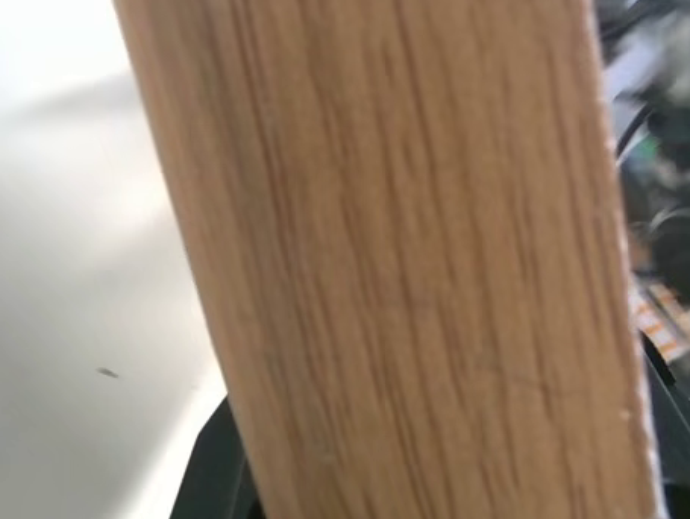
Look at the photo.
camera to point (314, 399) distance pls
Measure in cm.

5.7 centimeters from the camera.

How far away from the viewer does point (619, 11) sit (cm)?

It's roughly 26.0 centimeters from the lens.

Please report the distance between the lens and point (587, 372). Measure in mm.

I'd estimate 54 millimeters.

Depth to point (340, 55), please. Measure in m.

Point (340, 55) sits about 0.053 meters away.

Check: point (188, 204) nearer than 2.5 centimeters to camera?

No.

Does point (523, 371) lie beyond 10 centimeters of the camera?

No.

